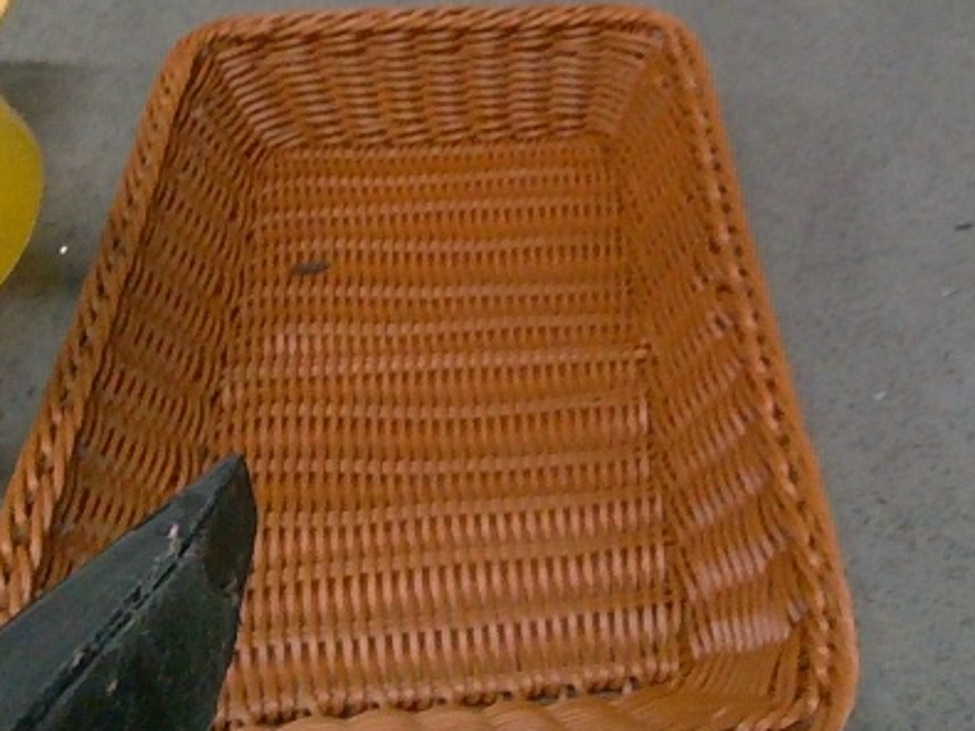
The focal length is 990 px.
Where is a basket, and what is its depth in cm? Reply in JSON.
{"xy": [425, 265], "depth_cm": 43.0}
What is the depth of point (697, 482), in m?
0.34
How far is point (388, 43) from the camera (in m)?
0.46
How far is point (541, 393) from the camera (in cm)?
38.7
